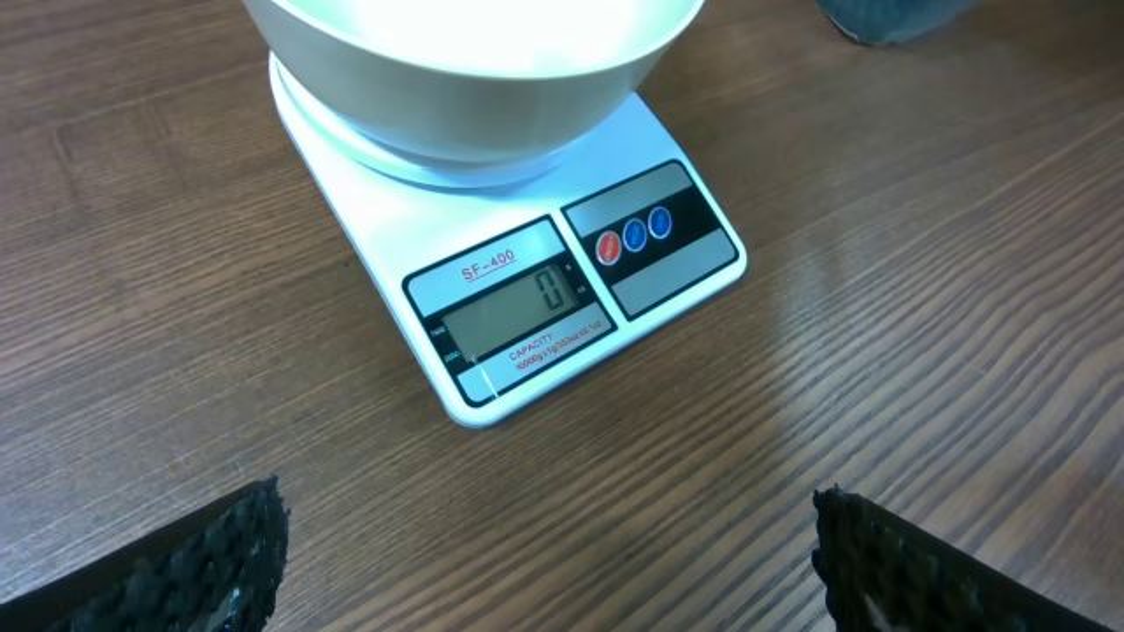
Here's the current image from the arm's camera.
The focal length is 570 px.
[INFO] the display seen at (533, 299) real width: 0.019 metres
